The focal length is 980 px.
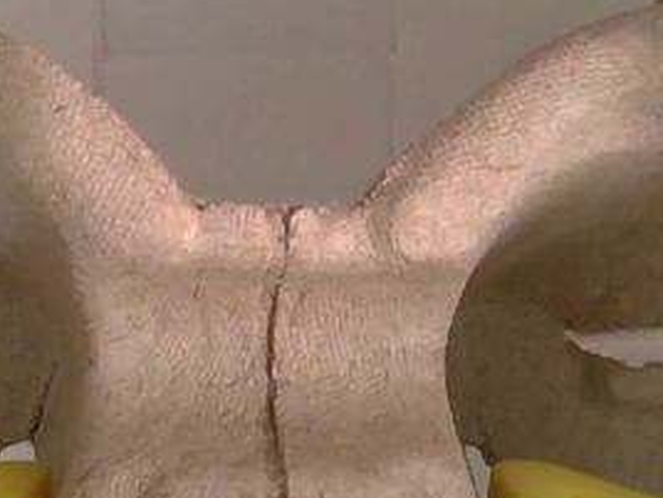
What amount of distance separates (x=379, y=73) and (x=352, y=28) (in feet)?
0.041

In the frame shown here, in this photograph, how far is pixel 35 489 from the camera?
0.278 feet

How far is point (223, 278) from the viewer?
73mm

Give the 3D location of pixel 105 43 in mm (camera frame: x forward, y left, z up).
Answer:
(223, 54, 49)

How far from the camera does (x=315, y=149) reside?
0.759 feet

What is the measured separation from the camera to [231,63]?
227 mm

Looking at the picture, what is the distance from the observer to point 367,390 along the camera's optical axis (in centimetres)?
7.2

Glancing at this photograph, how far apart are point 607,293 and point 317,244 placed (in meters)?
0.042

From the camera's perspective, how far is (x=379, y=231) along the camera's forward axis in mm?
74

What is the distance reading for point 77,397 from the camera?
0.075 metres

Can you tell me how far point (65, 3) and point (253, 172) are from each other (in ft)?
0.196

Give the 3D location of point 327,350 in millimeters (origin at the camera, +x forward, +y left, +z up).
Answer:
(72, 0, -7)

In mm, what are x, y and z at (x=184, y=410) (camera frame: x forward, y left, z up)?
(71, 11, -11)

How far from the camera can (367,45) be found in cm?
22.9

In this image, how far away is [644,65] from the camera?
78 mm

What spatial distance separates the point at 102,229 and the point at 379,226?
0.021 metres
